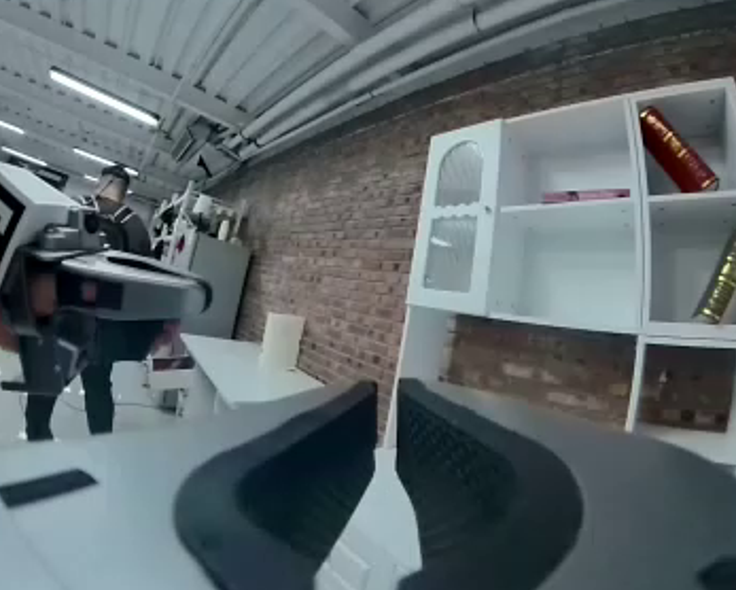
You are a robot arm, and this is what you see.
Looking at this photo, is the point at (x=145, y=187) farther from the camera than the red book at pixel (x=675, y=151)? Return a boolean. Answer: True
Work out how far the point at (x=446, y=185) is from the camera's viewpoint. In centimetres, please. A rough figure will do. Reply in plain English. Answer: About 104 centimetres.
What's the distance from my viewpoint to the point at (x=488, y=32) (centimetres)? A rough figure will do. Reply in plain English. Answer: The camera is 110 centimetres from the point at (x=488, y=32).
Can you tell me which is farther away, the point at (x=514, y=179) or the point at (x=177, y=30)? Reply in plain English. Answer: The point at (x=177, y=30), by depth.
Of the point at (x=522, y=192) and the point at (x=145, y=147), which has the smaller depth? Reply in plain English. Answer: Closer: the point at (x=522, y=192)
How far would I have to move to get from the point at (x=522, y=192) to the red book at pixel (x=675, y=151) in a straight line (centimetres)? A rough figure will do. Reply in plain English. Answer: Estimated: 53 centimetres.
